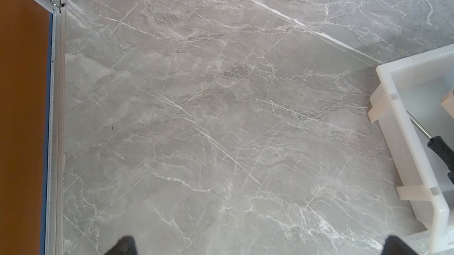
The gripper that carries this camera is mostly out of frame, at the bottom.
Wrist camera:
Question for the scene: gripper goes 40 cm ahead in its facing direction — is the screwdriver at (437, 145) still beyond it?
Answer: no
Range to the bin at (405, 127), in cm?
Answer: 25 cm
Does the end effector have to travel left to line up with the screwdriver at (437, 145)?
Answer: no
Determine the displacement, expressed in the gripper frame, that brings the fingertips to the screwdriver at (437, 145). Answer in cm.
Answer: right: 19 cm, down: 7 cm, forward: 16 cm
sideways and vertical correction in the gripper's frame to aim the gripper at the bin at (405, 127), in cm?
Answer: right: 14 cm, down: 4 cm
